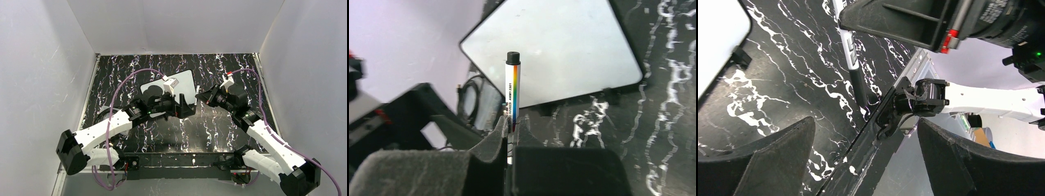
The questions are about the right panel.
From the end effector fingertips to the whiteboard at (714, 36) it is 23 centimeters.
